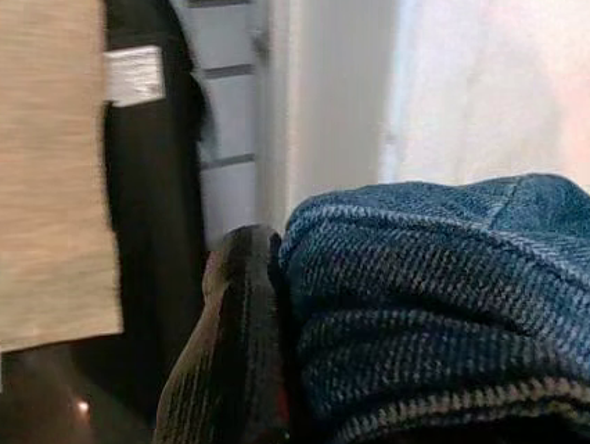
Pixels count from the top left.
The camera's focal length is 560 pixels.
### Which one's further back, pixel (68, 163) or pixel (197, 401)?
pixel (68, 163)

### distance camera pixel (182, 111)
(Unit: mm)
about 444 mm

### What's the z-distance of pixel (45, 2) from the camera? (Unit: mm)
about 370 mm

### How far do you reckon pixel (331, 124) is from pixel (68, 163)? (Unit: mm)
about 194 mm

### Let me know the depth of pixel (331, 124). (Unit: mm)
about 381 mm

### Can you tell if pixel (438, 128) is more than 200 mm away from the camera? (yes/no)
yes

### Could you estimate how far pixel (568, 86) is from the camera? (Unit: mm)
about 379 mm

